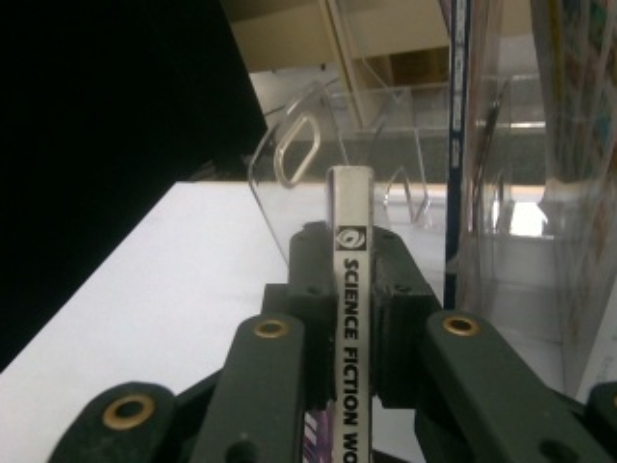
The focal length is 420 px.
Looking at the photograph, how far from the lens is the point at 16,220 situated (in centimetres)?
115.4

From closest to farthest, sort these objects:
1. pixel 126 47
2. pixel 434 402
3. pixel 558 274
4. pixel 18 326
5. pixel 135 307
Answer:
pixel 434 402, pixel 558 274, pixel 135 307, pixel 18 326, pixel 126 47

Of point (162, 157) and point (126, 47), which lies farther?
point (162, 157)

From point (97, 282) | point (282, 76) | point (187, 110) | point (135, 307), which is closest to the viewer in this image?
point (135, 307)

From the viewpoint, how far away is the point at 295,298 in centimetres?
7.4

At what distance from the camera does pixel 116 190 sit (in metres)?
1.44

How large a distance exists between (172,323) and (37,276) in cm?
103.2

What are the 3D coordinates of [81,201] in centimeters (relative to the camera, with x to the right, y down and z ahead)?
(-72.4, -9.6, 132.8)

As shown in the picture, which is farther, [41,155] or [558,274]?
[41,155]

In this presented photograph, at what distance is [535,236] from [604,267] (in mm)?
183

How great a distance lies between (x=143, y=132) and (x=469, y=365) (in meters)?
1.63

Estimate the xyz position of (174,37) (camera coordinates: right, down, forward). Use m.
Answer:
(-0.451, -0.652, 1.401)

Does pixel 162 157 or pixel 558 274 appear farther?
pixel 162 157

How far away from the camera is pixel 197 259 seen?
0.48 m

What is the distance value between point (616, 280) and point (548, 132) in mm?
185

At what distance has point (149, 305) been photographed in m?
0.45

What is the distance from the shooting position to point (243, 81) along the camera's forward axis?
60.30 inches

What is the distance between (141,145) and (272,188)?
1342 millimetres

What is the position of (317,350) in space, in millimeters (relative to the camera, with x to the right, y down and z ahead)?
(2, 21, 76)

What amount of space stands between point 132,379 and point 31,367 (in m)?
0.14

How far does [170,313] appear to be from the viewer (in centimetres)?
43.4

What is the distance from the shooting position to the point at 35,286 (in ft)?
3.99

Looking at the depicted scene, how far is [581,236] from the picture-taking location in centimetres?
23.3
